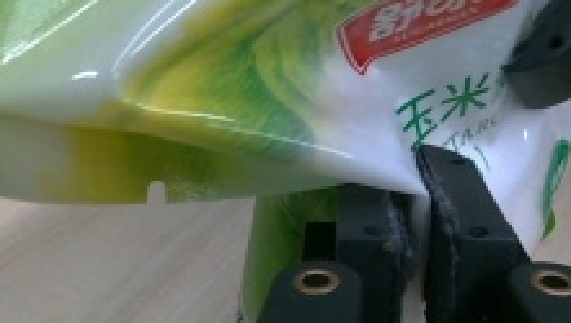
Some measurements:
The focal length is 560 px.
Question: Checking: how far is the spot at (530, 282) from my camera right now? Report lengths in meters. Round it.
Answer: about 0.07 meters

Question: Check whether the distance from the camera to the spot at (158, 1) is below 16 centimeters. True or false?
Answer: true

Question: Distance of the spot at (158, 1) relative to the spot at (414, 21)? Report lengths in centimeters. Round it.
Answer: about 4 centimeters

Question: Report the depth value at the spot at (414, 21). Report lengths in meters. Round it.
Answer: about 0.09 meters

